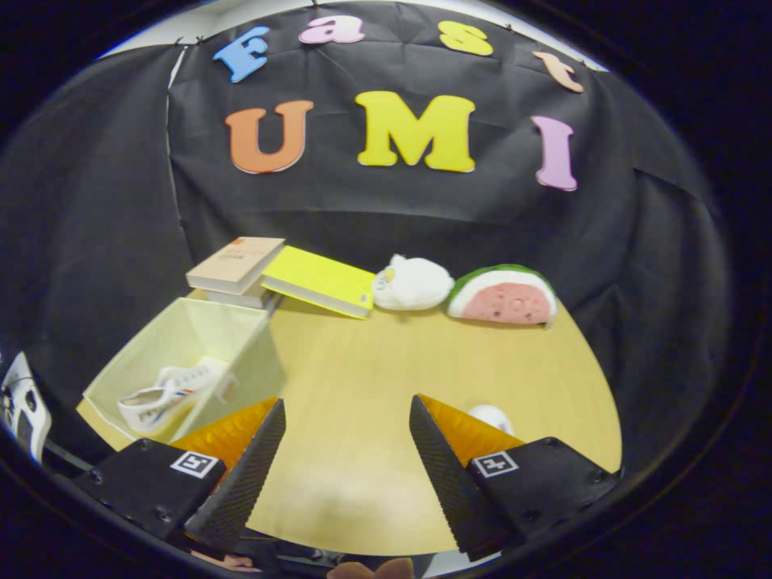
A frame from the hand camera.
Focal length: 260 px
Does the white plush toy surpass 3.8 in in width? yes
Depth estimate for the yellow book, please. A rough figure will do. 23 in
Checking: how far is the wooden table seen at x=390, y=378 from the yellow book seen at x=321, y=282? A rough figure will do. 11 in
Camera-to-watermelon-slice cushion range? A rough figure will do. 20 in
